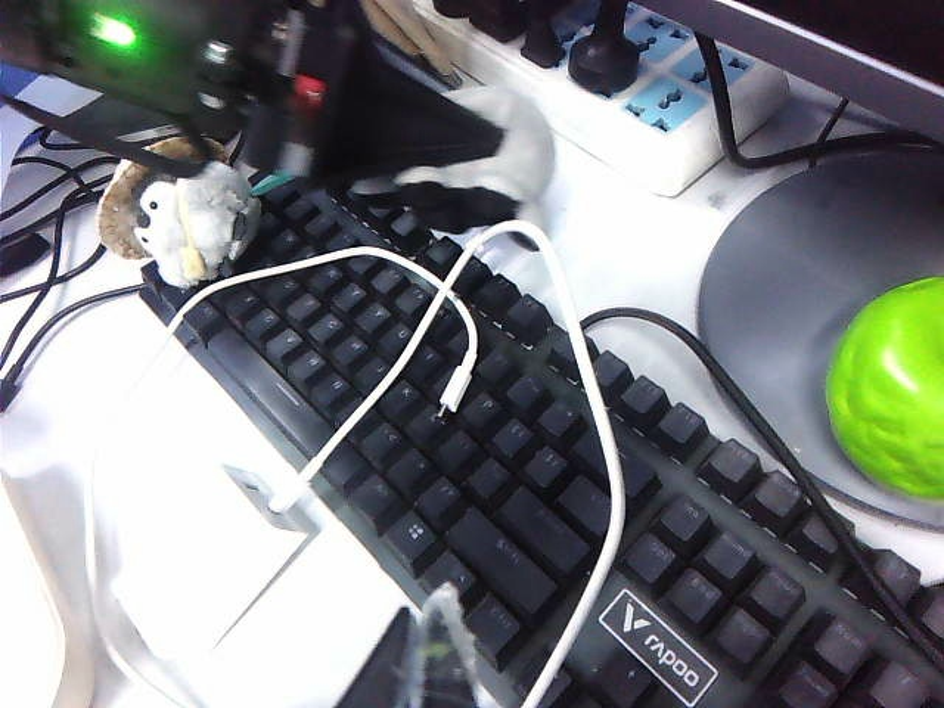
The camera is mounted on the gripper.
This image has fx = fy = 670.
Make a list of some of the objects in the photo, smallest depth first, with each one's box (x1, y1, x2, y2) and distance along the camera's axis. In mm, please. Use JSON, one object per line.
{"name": "green ball", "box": [826, 277, 944, 499], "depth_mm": 225}
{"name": "black keyboard", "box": [178, 187, 944, 708], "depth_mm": 237}
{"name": "plush toy", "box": [97, 139, 261, 288], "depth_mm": 317}
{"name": "round gray monitor base", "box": [699, 153, 944, 530], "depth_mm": 322}
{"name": "white power strip", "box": [414, 0, 789, 196], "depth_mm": 360}
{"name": "black power plug", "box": [568, 0, 640, 96], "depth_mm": 364}
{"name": "black cable", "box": [0, 283, 146, 413], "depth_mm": 378}
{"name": "black power plug", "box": [521, 0, 565, 68], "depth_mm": 398}
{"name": "black cable", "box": [0, 156, 118, 221], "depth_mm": 456}

